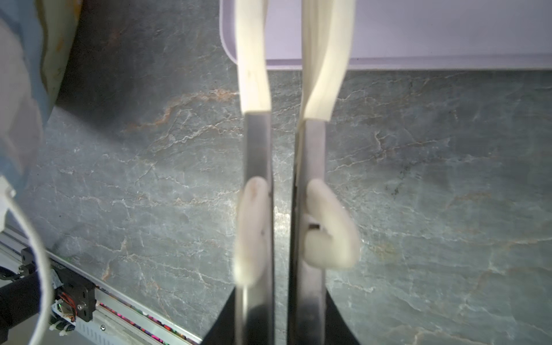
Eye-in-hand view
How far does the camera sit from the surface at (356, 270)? 180 mm
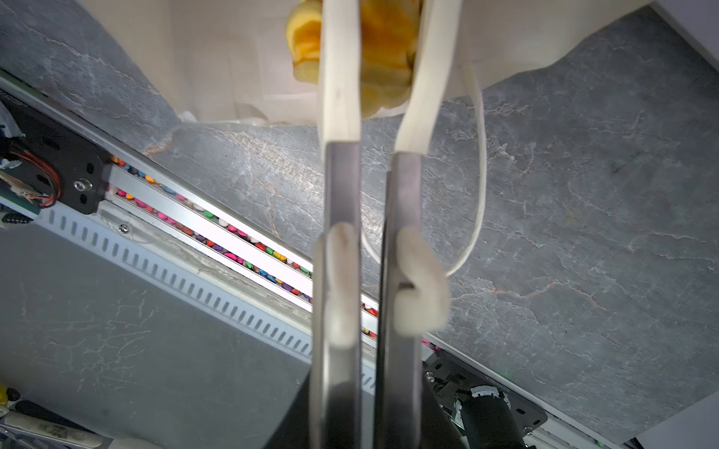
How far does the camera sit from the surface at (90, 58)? 215 mm
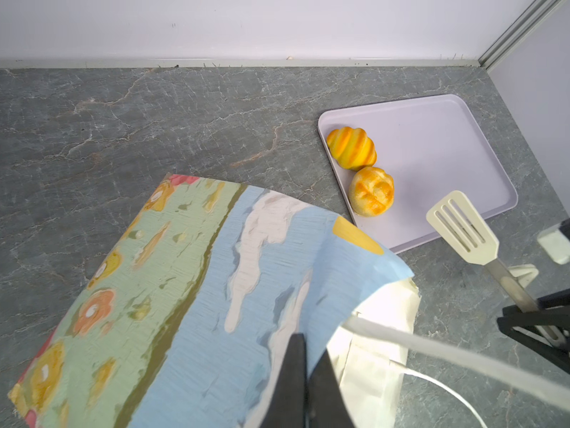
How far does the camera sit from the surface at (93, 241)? 330 mm
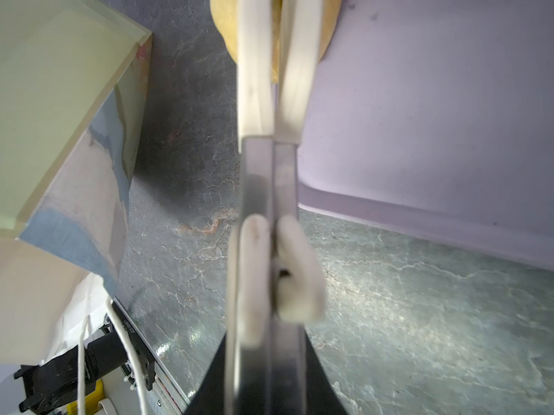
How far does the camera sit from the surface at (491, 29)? 98 mm
